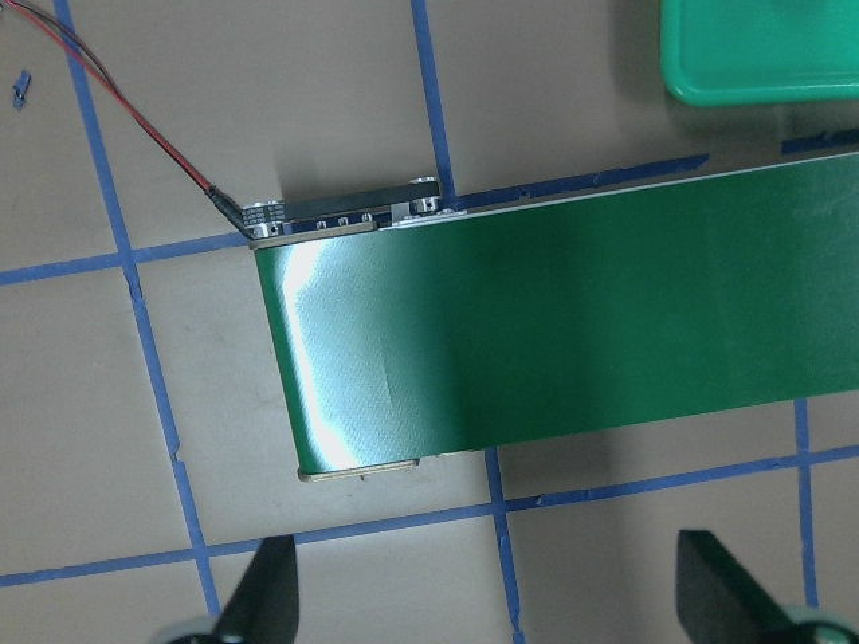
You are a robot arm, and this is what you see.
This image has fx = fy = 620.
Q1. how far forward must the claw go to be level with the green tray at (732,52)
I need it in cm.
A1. 29.4cm.

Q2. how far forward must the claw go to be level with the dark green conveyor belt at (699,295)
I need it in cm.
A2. 23.5cm.

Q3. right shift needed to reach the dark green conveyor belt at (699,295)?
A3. Yes.

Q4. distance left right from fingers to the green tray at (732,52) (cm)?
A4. 19.1cm to the right.

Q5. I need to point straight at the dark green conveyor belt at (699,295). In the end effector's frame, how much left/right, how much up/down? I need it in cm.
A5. 15.2cm to the right; 4.9cm up.

